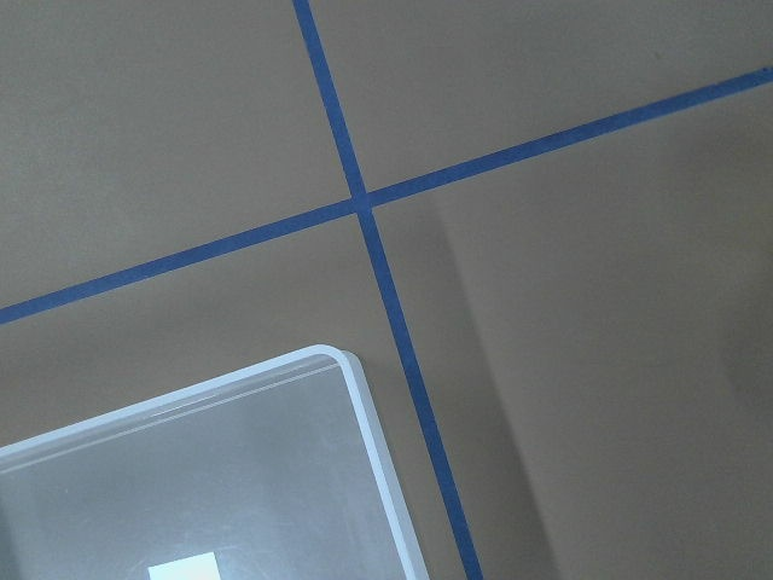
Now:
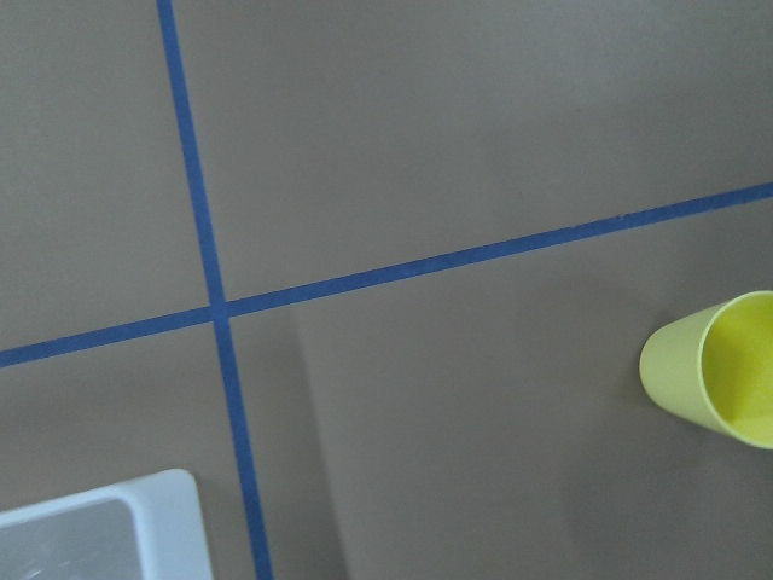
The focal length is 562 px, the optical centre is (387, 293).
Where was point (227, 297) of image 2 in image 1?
[368, 189]
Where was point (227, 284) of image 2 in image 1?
[366, 176]
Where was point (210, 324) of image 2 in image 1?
[354, 215]
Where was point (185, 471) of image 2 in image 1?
[347, 354]
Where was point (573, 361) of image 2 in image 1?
[722, 223]
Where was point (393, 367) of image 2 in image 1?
[537, 243]
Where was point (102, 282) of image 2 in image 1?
[248, 184]
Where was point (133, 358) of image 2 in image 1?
[286, 253]
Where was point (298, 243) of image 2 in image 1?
[432, 128]
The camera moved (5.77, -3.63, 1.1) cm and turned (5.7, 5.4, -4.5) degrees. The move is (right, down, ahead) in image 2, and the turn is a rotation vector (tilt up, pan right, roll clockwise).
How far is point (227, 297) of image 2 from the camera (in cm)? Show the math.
In image 1: (368, 189)
Lens distortion: small
Corrected for the turn = (368, 189) rotated by (-5.7, -5.4, 4.5) degrees = (321, 242)
Disparity in x = 321 - 227 = 94 px
Pixels from centre = 321 - 387 = -66 px
Depth = (focal length * move right - pixels from centre * move ahead) / disparity = (562 * 5.77 - (-66) * 1.1) / 94 = (3242.74 - (-72.6)) / 94 = 3315.34 / 94 = 35.3 cm
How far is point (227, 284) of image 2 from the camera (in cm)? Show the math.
In image 1: (366, 176)
Lens distortion: small
Corrected for the turn = (366, 176) rotated by (-5.7, -5.4, 4.5) degrees = (320, 229)
Disparity in x = 320 - 227 = 93 px
Pixels from centre = 320 - 387 = -67 px
Depth = (focal length * move right - pixels from centre * move ahead) / disparity = (562 * 5.77 - (-67) * 1.1) / 93 = (3242.74 - (-73.7)) / 93 = 3316.44 / 93 = 35.7 cm
